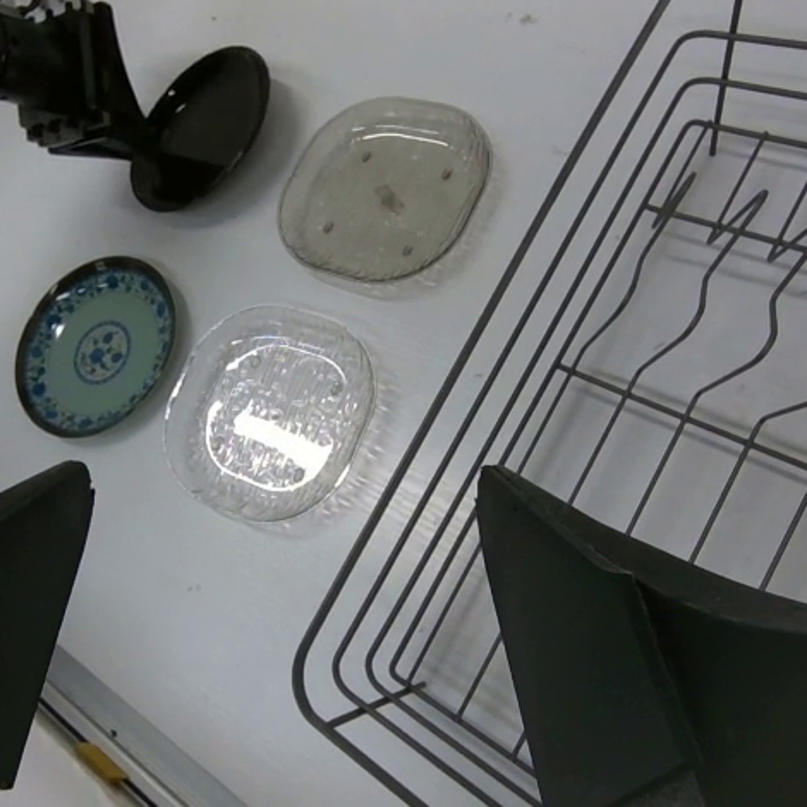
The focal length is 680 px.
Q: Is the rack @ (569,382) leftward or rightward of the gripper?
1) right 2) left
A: 1)
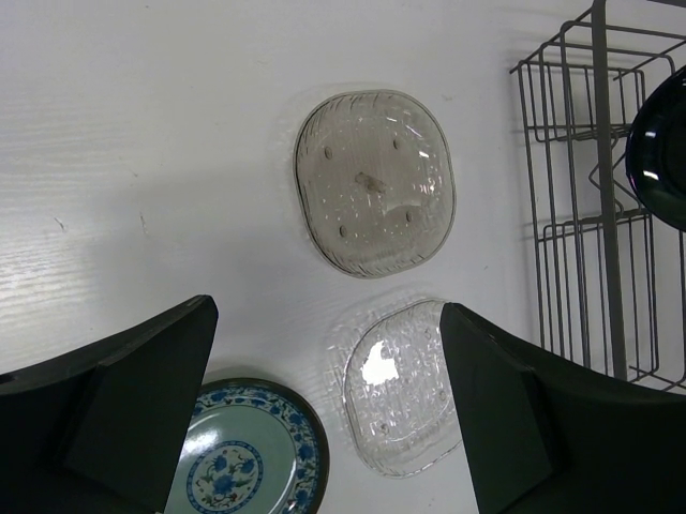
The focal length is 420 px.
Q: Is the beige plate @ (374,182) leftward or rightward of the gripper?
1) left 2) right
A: 2)
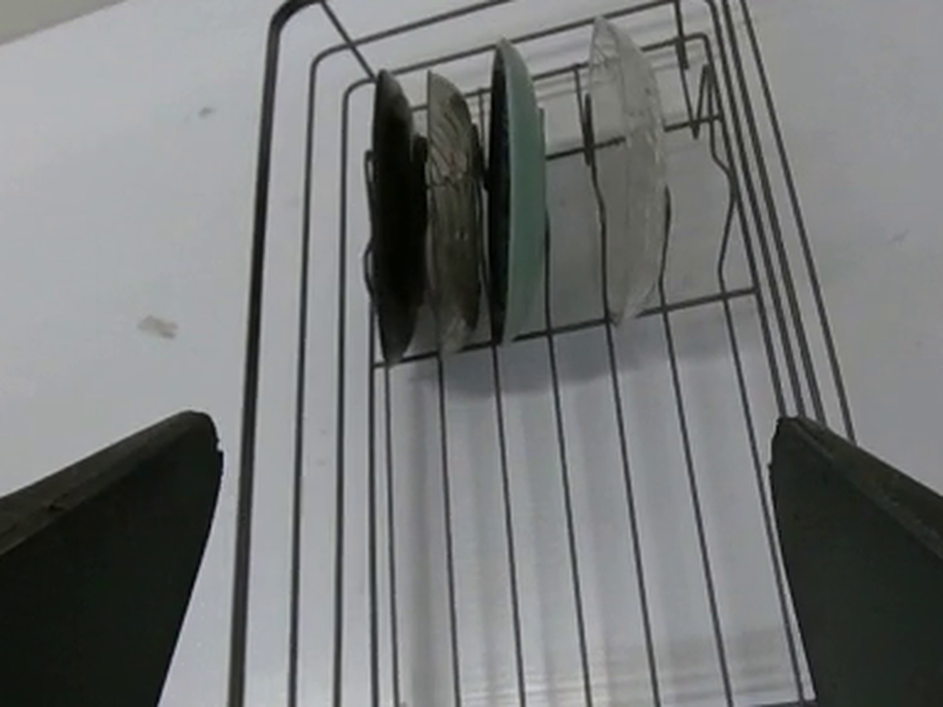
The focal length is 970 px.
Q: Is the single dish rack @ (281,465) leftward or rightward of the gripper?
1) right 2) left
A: 2)
